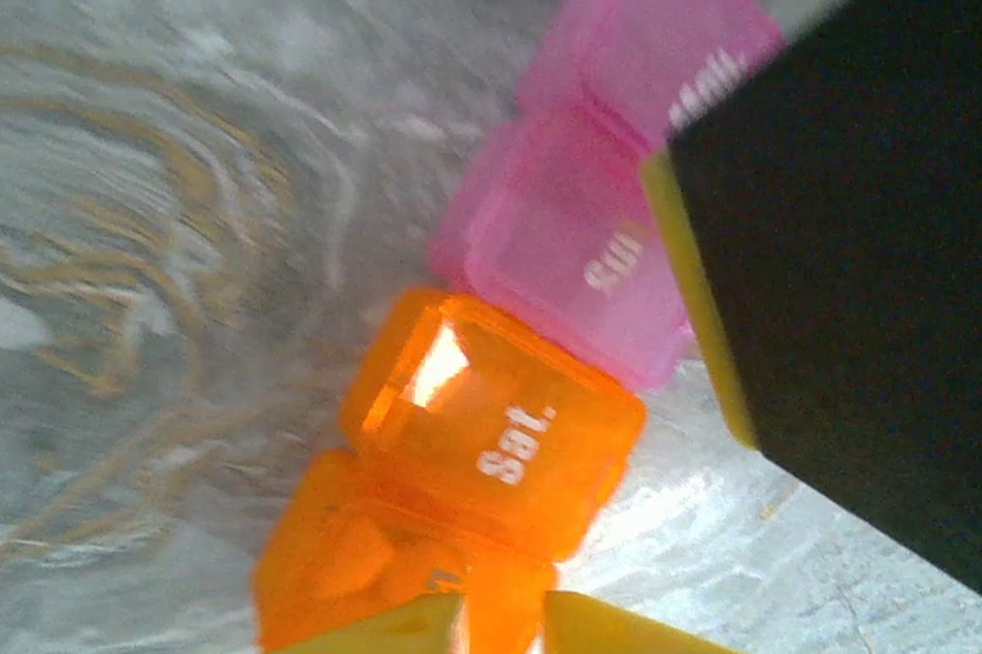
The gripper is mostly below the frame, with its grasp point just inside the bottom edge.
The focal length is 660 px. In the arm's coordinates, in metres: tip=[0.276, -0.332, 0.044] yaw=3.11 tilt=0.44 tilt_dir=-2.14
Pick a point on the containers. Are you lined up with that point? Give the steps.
Containers: at (495, 421)
Where the gripper would land: (498, 619)
Error right in the picture ≈ -0.001 m
Error up in the picture ≈ 0.030 m
Picture right, in the arm's axes = (cos(yaw), sin(yaw)) = (cos(3.11), sin(3.11)) = (-1.000, 0.032)
Picture up, in the arm's axes = (-sin(yaw), cos(yaw)) = (-0.032, -1.000)
Move = error right × picture right + error up × picture up = -0.001 × (-1.000, 0.032) + 0.030 × (-0.032, -1.000) = (0.000, -0.030) m
Target = tip + move = (0.276, -0.332) + (0.000, -0.030) = (0.276, -0.362) m
Length of the move = √(0.000² + (-0.030)²) = 0.030 m
Lined up (within 0.02 m)? 0.030 ≥ 0.02, so no
